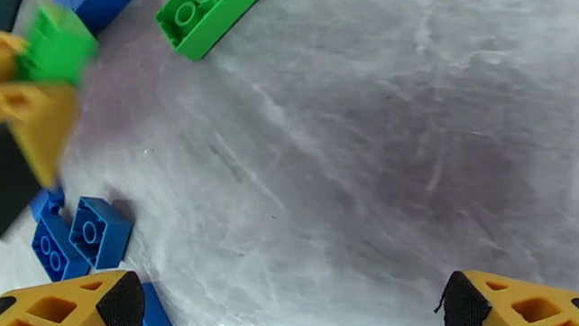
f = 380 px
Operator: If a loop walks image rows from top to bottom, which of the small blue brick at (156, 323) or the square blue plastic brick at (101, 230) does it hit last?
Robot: The small blue brick.
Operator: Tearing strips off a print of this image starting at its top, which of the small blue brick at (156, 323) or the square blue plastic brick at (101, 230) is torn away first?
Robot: The square blue plastic brick.
